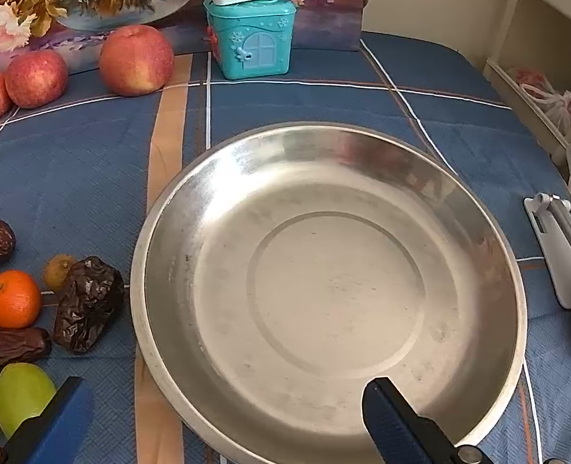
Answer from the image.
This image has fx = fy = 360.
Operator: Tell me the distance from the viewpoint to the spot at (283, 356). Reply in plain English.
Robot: The distance from the camera to the spot at (283, 356) is 185 millimeters.
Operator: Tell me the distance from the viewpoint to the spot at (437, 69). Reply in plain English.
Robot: The distance from the camera to the spot at (437, 69) is 417 millimeters.
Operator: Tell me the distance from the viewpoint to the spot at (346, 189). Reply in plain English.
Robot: The distance from the camera to the spot at (346, 189) is 257 millimeters.
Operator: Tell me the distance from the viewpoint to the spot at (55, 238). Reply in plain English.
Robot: The distance from the camera to the spot at (55, 238) is 216 millimeters.
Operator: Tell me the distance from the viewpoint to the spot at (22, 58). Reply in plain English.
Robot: The distance from the camera to the spot at (22, 58) is 282 millimeters.
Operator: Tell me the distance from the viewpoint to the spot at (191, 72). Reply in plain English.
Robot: The distance from the camera to the spot at (191, 72) is 354 millimeters.
